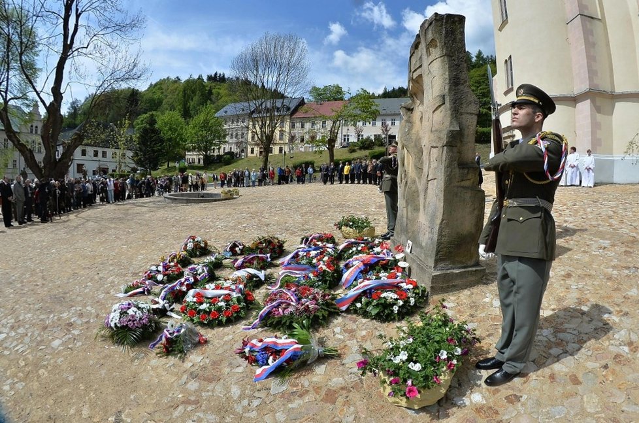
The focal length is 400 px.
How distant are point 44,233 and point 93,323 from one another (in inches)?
385

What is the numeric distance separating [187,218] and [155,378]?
10.6 m

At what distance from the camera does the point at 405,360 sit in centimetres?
360

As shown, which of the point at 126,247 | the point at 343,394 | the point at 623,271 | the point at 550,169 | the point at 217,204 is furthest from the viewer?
the point at 217,204

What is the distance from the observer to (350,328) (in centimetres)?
501

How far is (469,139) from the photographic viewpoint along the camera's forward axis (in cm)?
539

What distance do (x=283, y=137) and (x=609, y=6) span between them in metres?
62.4

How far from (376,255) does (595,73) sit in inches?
719

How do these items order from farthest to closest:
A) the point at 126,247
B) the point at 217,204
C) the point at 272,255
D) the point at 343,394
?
the point at 217,204, the point at 126,247, the point at 272,255, the point at 343,394

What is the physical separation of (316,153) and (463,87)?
2247 inches

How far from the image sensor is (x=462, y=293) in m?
5.34

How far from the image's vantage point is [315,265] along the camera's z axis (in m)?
6.91

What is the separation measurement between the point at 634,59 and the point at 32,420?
79.9ft

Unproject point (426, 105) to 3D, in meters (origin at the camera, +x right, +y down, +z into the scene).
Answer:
(1.61, -1.59, 6.01)

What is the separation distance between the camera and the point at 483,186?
18.4 m

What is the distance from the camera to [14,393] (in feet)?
15.0

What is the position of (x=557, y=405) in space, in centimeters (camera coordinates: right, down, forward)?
(195, 159, 328)

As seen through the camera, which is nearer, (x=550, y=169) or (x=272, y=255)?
(x=550, y=169)

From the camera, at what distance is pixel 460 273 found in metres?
5.39

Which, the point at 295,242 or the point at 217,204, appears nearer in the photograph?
the point at 295,242

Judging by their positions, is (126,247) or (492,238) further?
(126,247)

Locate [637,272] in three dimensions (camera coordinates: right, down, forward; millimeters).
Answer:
(4245, 820, 5344)

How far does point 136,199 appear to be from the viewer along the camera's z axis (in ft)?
83.4
